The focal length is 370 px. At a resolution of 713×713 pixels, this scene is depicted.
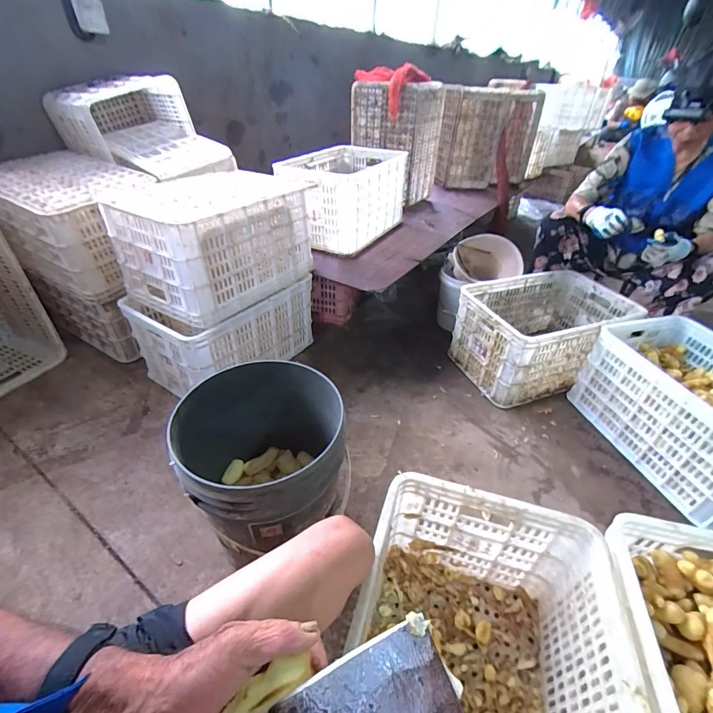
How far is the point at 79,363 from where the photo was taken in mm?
1360

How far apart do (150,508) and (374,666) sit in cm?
85.9

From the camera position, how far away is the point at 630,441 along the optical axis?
1084 mm

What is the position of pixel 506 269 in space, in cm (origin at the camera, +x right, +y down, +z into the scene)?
(66.1, -38.1, 160.4)

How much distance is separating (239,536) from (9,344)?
4.412 ft

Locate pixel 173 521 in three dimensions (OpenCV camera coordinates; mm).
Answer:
(-442, 399, 891)

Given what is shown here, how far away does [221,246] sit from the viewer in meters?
1.004

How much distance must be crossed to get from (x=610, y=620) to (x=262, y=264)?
3.816ft

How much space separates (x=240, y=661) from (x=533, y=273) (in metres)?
1.526

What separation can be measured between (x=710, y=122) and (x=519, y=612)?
1438mm

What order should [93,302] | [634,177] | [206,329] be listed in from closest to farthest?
[206,329]
[93,302]
[634,177]

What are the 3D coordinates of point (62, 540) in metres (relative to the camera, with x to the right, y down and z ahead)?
(-0.679, 0.425, 0.855)

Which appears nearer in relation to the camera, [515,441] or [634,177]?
[515,441]

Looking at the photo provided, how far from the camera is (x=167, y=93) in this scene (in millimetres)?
1470

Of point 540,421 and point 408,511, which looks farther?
point 540,421

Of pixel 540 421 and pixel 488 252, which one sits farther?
pixel 488 252

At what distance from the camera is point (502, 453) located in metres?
1.076

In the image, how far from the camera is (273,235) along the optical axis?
1.138m

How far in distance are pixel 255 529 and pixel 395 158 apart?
1554mm

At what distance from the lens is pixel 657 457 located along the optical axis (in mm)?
1004

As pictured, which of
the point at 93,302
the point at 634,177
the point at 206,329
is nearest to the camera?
the point at 206,329

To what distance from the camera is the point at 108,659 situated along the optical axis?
27.1 centimetres

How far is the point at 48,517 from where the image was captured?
896 millimetres
